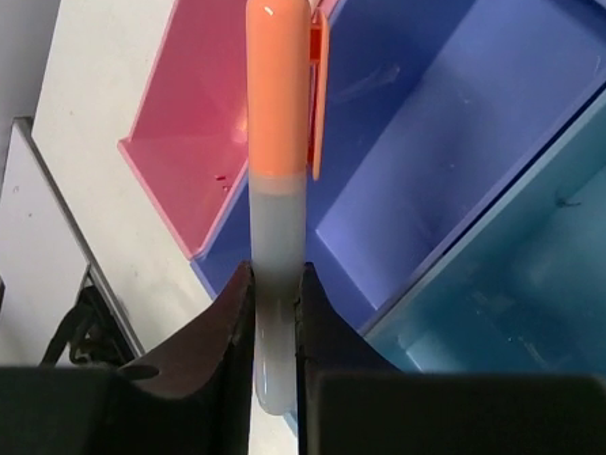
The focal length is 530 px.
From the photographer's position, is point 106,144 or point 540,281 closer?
point 540,281

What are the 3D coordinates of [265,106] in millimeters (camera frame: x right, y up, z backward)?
(-8, 26, -116)

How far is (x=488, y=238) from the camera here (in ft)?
0.512

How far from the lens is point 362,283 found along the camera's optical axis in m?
0.258

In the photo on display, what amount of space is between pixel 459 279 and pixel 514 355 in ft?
0.150

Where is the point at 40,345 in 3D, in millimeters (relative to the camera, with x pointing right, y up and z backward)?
(-303, -136, -612)

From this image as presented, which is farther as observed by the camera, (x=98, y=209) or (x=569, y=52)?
(x=98, y=209)

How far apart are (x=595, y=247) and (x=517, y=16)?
0.282 ft

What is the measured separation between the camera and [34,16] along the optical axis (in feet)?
1.548

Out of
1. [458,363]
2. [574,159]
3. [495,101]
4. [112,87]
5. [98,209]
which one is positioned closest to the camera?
[574,159]

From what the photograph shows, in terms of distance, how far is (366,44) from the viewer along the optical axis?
6.95 inches

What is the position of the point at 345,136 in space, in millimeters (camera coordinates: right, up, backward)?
(17, 37, -217)

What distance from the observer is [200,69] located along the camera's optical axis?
24.5 cm

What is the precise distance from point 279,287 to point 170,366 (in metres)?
0.062

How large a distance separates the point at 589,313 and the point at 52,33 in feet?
1.642

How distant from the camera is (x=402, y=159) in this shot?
0.229 m

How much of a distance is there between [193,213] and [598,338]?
17.1cm

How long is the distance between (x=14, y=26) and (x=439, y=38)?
42.5 centimetres

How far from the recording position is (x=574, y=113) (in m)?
0.114

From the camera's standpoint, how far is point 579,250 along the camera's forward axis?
187 mm

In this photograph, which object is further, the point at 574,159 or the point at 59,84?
the point at 59,84

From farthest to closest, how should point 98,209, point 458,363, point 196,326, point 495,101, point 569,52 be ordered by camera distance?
point 98,209
point 458,363
point 495,101
point 569,52
point 196,326

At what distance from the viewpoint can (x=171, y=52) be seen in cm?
22.8
